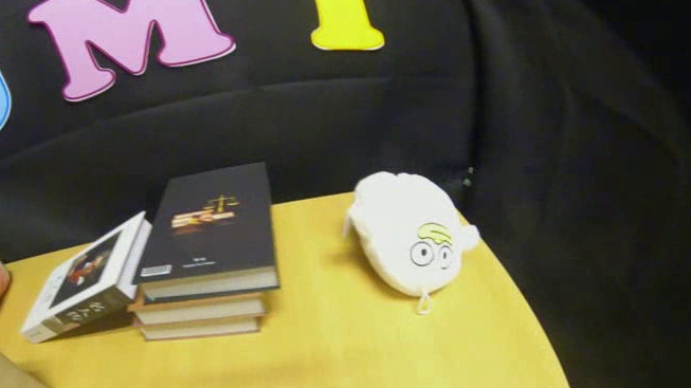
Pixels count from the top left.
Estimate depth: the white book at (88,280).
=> 14.0 in
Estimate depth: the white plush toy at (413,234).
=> 16.5 in
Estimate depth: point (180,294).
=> 13.4 in
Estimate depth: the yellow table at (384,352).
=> 14.2 in
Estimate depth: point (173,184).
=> 21.7 in
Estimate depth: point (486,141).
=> 36.3 in
